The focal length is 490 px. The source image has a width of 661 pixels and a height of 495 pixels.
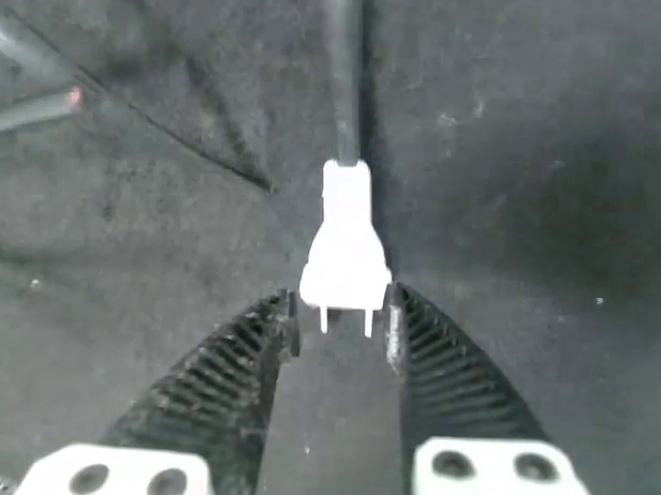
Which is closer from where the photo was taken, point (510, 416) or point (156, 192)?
point (510, 416)

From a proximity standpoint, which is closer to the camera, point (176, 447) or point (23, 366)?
point (176, 447)

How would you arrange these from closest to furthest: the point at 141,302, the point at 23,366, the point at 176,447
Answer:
the point at 176,447
the point at 141,302
the point at 23,366

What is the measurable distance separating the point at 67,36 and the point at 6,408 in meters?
0.154

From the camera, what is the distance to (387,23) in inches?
4.01

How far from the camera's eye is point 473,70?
0.106m

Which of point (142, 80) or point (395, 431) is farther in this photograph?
point (395, 431)

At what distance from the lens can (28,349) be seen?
6.70 inches

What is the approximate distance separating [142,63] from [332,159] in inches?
1.92

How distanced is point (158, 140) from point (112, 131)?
0.012 meters

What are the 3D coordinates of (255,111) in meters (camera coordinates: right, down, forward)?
(-0.018, -0.032, 0.115)

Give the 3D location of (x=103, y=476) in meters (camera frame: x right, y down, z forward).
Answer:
(-0.036, 0.036, 0.077)

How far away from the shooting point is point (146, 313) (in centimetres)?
15.5

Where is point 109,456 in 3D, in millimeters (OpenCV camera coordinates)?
(-35, 33, 78)

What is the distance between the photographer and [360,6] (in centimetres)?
10.1

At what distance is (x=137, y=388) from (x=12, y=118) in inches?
3.95

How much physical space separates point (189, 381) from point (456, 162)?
78 mm

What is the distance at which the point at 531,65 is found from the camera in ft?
0.342

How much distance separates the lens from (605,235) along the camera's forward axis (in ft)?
0.411

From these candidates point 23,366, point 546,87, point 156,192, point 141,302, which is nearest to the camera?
point 546,87

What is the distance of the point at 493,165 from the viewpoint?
0.385 ft

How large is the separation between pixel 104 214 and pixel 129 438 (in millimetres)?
73

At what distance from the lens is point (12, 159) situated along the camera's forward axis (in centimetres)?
12.8
